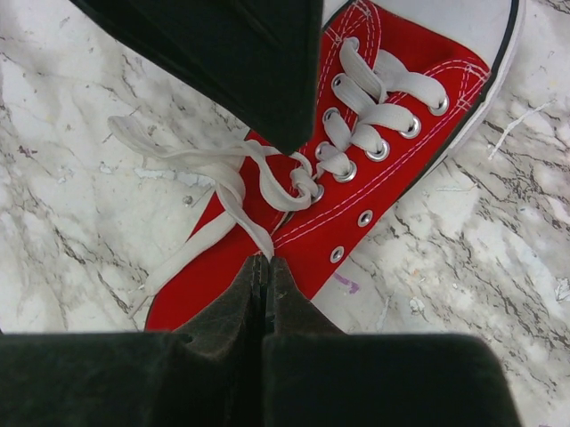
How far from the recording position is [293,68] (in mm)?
110

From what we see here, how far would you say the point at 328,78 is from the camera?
0.181 m

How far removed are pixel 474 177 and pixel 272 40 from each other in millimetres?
138

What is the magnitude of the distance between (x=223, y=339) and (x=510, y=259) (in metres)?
0.171

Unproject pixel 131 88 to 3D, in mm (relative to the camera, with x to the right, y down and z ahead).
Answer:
(-94, -76, 235)

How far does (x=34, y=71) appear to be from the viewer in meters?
0.249

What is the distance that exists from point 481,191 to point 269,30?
0.144 m

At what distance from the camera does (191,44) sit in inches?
3.97

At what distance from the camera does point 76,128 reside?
0.788 ft

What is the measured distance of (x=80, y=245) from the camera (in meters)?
0.233

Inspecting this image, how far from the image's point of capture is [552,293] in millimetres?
185

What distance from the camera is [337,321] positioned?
0.202 m

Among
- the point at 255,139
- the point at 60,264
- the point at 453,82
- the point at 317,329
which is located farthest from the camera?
the point at 60,264

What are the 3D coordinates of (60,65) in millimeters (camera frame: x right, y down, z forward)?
(-145, -95, 246)

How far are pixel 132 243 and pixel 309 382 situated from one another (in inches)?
8.52

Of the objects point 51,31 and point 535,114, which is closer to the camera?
point 535,114

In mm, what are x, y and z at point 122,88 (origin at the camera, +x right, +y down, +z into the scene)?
(-100, -77, 237)

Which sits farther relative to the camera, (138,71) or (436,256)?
(138,71)

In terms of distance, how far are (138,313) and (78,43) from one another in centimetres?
17.5

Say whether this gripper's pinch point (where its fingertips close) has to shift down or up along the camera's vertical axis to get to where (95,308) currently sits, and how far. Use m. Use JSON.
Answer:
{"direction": "down", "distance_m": 0.036}

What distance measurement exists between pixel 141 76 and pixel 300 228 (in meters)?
0.153

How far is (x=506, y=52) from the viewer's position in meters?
0.163

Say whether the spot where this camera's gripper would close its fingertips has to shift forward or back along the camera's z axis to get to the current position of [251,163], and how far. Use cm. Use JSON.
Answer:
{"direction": "forward", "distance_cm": 2.0}

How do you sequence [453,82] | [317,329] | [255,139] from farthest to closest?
1. [255,139]
2. [453,82]
3. [317,329]

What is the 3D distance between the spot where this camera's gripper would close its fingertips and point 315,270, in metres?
0.022

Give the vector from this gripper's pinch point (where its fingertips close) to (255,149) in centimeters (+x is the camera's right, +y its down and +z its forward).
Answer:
(-0.7, -4.7, 1.4)
